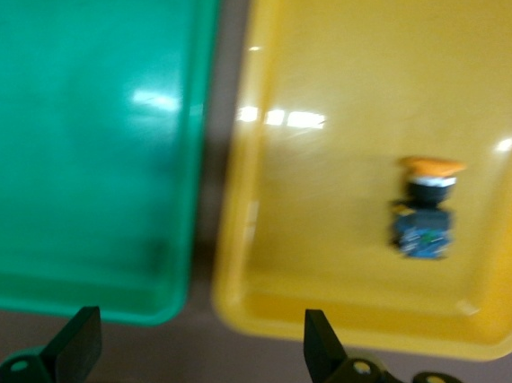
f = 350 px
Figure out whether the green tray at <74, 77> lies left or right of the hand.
left

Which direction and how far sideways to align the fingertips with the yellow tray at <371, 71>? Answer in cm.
right by 12.4

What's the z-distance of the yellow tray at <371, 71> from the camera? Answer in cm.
27.2

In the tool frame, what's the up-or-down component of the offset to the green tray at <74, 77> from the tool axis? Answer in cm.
up by 13.6

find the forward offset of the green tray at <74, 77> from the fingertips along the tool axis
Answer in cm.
12.6

